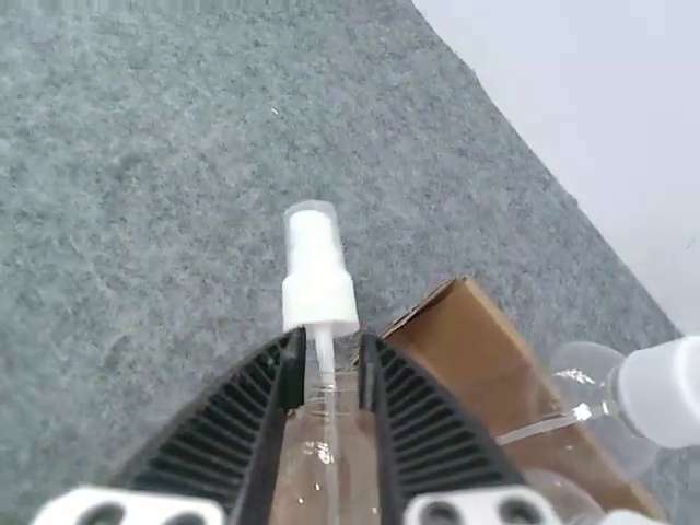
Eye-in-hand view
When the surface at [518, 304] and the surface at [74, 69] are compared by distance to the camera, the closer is the surface at [74, 69].
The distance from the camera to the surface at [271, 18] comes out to 0.29m.
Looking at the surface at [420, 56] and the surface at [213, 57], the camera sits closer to the surface at [213, 57].
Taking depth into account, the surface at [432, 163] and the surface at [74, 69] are 0.18m apart.
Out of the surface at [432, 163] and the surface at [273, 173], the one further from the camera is the surface at [432, 163].
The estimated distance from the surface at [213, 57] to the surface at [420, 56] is 0.14m.
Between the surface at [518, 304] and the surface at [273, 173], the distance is 0.15m.
